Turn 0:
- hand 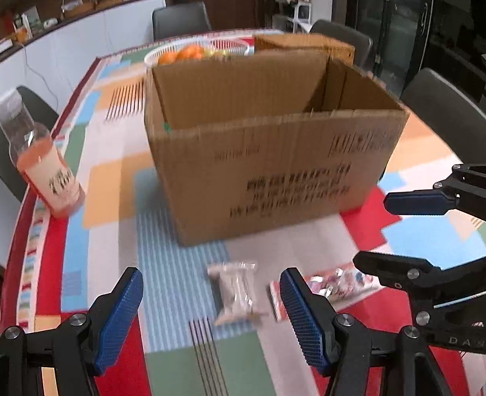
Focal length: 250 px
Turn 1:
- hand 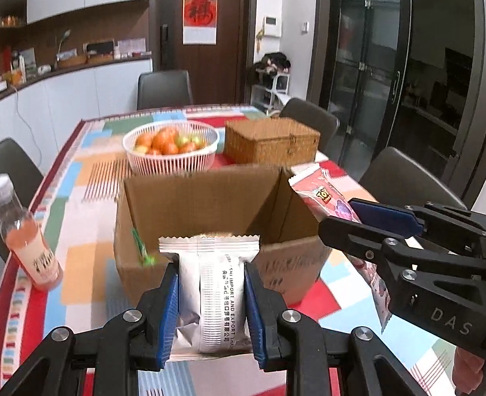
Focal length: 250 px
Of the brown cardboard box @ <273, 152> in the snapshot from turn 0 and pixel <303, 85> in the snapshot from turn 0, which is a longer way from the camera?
pixel <303, 85> in the snapshot from turn 0
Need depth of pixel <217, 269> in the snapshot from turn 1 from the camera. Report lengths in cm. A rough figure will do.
11
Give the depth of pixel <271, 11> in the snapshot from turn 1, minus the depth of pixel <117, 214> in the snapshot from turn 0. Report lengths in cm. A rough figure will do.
162
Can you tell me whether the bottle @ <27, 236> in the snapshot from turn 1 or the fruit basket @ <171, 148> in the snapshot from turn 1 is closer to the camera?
bottle
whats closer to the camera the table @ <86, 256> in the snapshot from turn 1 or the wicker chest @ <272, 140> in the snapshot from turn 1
table
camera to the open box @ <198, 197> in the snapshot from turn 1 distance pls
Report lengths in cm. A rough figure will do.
34
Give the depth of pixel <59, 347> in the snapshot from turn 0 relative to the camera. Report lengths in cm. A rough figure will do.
5
